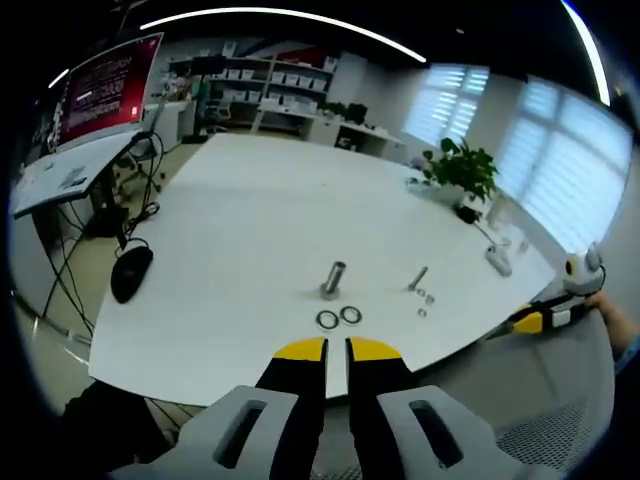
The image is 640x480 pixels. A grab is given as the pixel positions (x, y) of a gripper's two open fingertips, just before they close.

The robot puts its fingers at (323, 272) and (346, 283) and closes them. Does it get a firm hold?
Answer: Yes

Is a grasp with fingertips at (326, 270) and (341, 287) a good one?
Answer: Yes

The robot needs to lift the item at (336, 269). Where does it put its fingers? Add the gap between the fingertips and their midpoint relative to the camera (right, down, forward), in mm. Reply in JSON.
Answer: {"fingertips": [[320, 276], [347, 279]], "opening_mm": 44, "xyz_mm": [2, 53, 326]}

